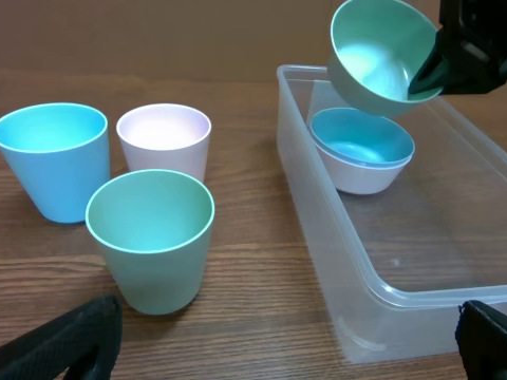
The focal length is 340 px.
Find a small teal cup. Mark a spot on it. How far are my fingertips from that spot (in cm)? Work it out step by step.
Where the fingertips would meet: at (289, 312), depth ≈ 9.5 cm
Small teal cup: at (149, 220), depth ≈ 26.3 cm
Ahead = object depth - fingertip depth = 26.3 - 9.5 = 16.8 cm
Right of the fingertips ≈ -10.9 cm
Down from the fingertips ≈ -1.1 cm
Straight-line distance = sqrt(ahead^2 + right^2 + down^2) = sqrt(16.8^2 + (-10.9)^2 + (-1.1)^2) = 20.1 cm
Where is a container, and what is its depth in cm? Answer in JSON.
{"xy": [466, 235], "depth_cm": 35.1}
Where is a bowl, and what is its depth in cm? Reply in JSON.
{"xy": [383, 33], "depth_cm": 35.3}
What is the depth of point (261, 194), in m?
0.369
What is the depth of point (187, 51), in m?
0.544
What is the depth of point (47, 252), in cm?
27.4
